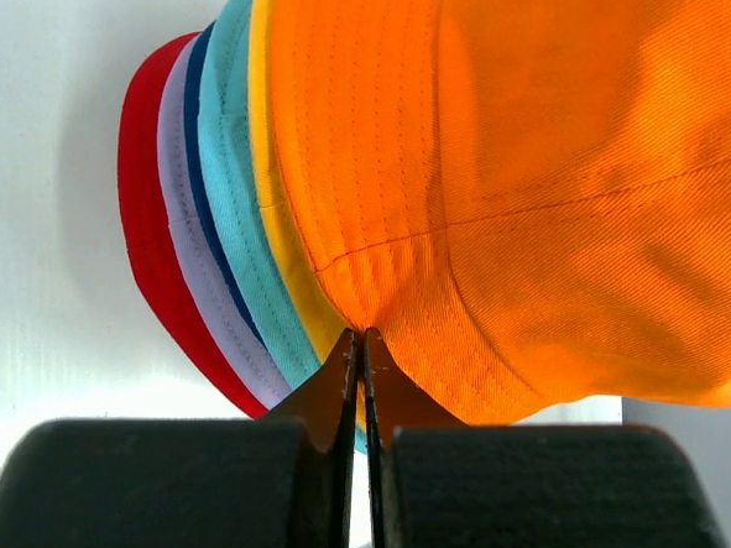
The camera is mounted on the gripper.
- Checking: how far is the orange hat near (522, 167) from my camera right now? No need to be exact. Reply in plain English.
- Looking through the camera, the orange hat near (522, 167) is about 13 centimeters away.
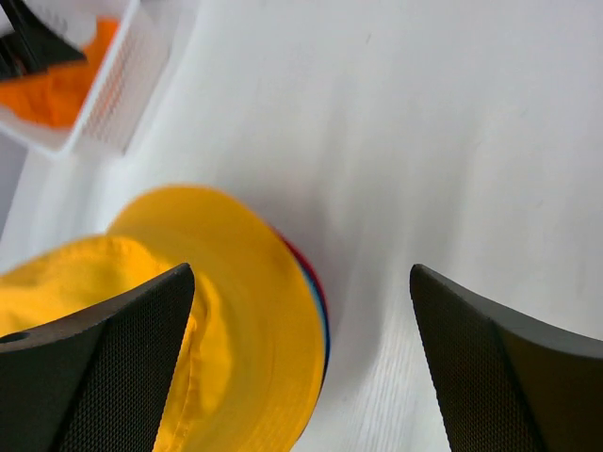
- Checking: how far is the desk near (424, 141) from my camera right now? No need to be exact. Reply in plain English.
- Looking through the camera, the desk near (424, 141) is about 39 centimeters away.
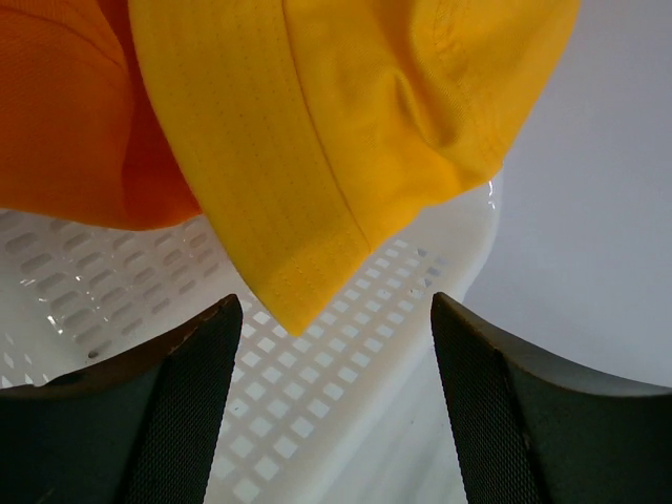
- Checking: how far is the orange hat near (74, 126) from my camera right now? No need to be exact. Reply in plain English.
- Looking through the camera, the orange hat near (74, 126) is about 11 centimeters away.
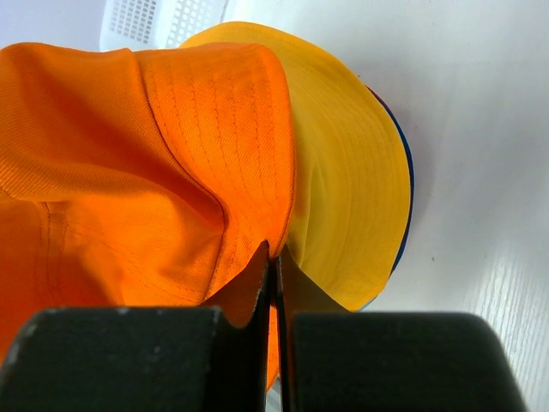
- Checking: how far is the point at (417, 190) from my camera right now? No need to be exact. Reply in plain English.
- Looking through the camera, the point at (417, 190) is about 32 centimeters away.
